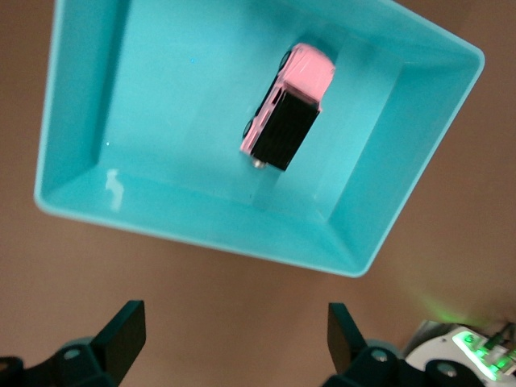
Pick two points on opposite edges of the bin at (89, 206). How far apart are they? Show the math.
Real span ≈ 32.1 cm
Edges: (48, 72), (434, 151)
Apparent span = √((434 − 48)² + (151 − 72)²) = 394 px
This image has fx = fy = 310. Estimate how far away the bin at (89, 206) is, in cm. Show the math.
Distance = focal length × real span / apparent span = 310 × 32.1 / 394 = 25.3 cm
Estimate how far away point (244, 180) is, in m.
0.378
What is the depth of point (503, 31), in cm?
35.5
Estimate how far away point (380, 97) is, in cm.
36.2
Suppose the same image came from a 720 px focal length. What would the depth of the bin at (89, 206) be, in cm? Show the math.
Distance = focal length × real span / apparent span = 720 × 32.1 / 394 = 58.7 cm
